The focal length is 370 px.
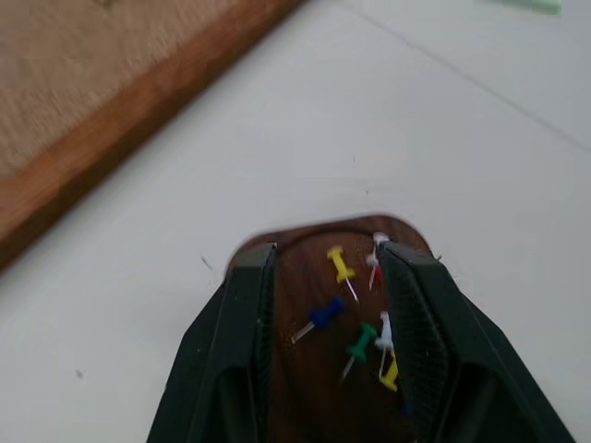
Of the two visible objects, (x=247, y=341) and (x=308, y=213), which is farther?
(x=308, y=213)

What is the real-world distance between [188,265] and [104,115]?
0.071 m

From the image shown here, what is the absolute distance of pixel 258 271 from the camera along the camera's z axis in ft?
0.254

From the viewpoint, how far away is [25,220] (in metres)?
0.127

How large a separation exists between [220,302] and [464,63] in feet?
0.754

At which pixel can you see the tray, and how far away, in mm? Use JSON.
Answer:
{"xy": [314, 361], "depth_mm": 133}

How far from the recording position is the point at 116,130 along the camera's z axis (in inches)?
5.74

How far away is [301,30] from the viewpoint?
205 mm

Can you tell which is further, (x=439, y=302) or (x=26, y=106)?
(x=26, y=106)

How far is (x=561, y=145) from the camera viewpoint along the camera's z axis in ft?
0.708

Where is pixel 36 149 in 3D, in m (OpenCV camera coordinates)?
(-0.098, -0.028, 0.137)

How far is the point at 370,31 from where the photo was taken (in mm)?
219

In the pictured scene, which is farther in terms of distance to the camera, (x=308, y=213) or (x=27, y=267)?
(x=308, y=213)

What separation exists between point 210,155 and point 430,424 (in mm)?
133

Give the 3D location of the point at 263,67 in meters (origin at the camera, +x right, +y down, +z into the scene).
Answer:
(-0.015, -0.081, 0.188)

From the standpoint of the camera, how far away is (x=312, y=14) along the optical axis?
0.695 ft

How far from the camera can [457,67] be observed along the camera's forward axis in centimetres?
22.4

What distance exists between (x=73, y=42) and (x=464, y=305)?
0.186 meters
